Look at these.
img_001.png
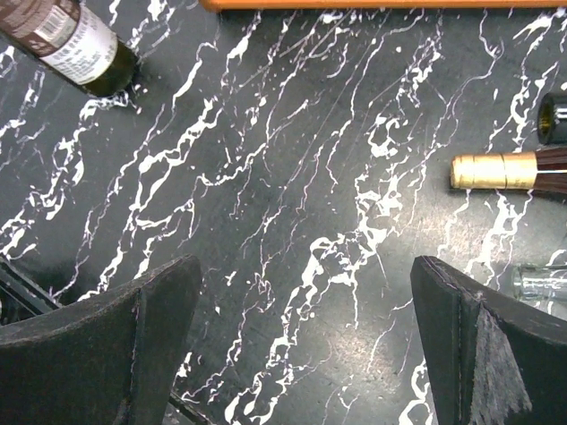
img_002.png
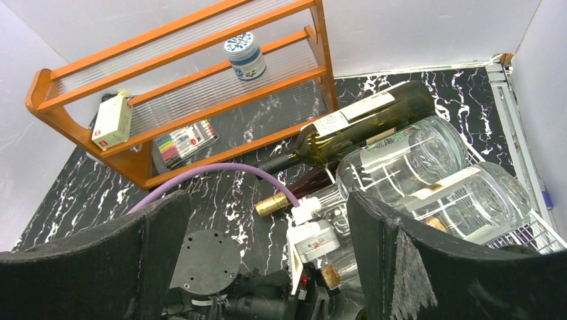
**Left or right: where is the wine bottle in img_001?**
left

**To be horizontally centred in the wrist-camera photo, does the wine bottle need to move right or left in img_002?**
left

